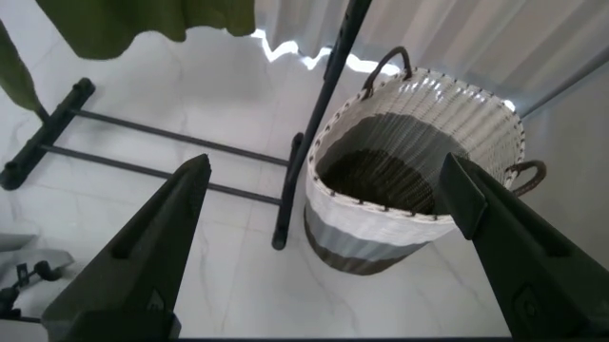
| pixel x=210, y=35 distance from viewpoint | 1221 millimetres. |
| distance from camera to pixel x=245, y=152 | 980 millimetres. |
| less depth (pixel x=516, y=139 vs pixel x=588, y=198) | Pixel x=516, y=139. |
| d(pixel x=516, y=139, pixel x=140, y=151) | 967 millimetres. |
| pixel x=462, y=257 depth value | 962 millimetres. |
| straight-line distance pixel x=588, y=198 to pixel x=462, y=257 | 394 millimetres. |
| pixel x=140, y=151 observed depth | 911 millimetres. |
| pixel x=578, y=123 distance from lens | 986 millimetres. |
